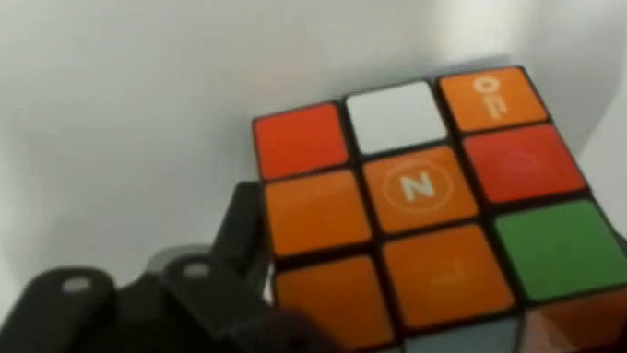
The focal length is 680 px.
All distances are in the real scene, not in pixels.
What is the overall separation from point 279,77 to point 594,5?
0.227 feet

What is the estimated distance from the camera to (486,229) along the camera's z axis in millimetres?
131

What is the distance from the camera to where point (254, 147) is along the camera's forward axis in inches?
5.80

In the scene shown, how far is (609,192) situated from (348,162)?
0.302 feet

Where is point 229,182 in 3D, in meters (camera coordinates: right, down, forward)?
(-0.021, 0.002, 0.164)

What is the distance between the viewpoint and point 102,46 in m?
0.133

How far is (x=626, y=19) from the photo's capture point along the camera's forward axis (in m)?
0.153

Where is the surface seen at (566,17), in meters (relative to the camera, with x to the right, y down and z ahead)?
(0.054, -0.034, 0.150)

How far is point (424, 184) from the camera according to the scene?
13.7 cm

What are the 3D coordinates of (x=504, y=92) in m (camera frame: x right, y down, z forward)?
(0.041, -0.018, 0.149)

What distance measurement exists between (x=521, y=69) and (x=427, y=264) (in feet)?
0.172

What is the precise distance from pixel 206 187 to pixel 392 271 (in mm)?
57

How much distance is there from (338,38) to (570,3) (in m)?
0.050

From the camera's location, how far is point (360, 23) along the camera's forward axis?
0.141 meters

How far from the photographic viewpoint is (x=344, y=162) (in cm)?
14.2

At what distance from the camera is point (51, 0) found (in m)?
0.124

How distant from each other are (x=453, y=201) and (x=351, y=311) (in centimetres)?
3.1

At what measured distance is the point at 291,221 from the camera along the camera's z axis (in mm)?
135
